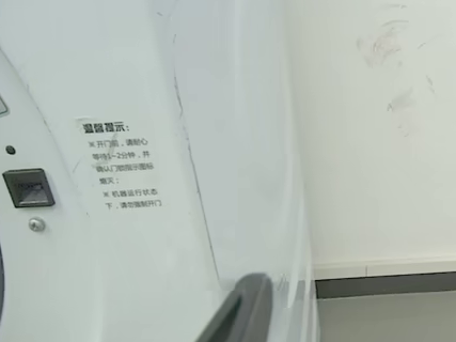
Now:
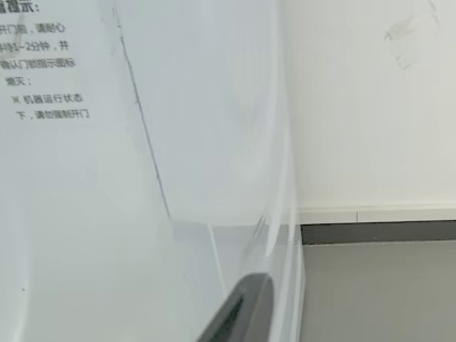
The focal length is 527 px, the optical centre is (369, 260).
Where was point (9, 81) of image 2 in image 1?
[101, 181]
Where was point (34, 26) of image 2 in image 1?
[124, 141]
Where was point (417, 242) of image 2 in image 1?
[424, 293]
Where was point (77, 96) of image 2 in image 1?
[153, 190]
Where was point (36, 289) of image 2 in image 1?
out of view
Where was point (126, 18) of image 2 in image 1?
[191, 131]
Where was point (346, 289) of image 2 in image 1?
[359, 339]
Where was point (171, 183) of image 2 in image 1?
[220, 253]
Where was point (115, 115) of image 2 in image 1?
[181, 204]
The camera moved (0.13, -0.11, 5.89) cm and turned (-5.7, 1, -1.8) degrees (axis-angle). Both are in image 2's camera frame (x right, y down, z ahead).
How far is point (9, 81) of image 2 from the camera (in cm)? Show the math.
In image 1: (101, 181)
Lens distortion: too large to triangulate
Estimated depth: about 20.8 cm
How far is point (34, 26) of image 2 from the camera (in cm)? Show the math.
In image 1: (124, 141)
Lens distortion: too large to triangulate
Estimated depth: about 19.7 cm
